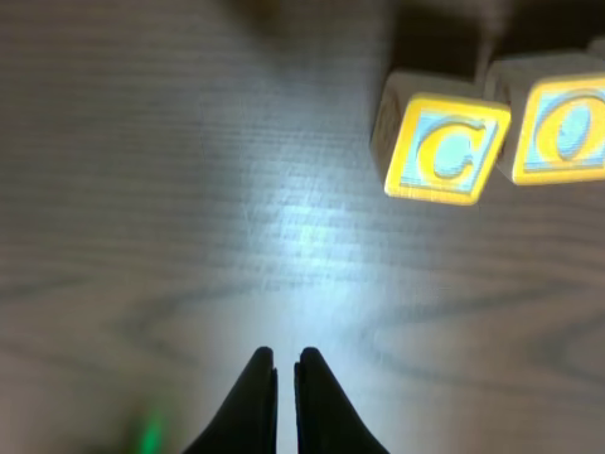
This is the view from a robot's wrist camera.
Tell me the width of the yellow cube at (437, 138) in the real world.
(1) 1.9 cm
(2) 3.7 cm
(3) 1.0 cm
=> 2
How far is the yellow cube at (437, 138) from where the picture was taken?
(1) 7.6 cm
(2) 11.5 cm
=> 2
